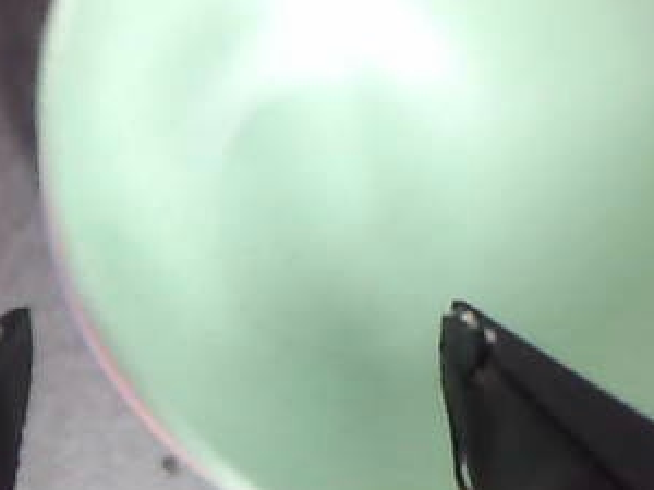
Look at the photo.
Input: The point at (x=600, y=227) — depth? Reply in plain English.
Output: Somewhere near 25.4 cm.
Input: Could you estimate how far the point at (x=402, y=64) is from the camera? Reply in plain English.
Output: It's roughly 27.3 cm from the lens.
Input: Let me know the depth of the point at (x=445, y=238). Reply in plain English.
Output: It's 27.6 cm away.
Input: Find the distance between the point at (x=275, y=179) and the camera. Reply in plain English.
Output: About 26.4 cm from the camera.
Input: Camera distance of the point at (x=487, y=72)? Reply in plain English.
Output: Estimated at 26.9 cm.
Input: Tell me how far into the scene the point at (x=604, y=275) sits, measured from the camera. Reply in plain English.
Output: About 25.1 cm.
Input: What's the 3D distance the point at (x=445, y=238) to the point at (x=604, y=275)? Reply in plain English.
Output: Somewhere around 4.4 cm.
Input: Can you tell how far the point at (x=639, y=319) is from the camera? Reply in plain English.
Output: The depth is 24.1 cm.
